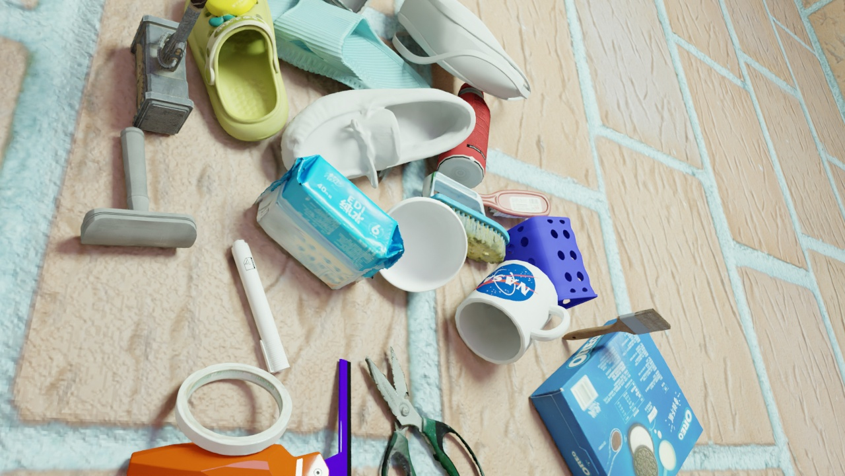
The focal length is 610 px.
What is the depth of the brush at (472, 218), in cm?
76.6
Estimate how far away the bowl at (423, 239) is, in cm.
68.2
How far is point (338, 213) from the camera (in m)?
0.585
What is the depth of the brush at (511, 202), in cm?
83.0
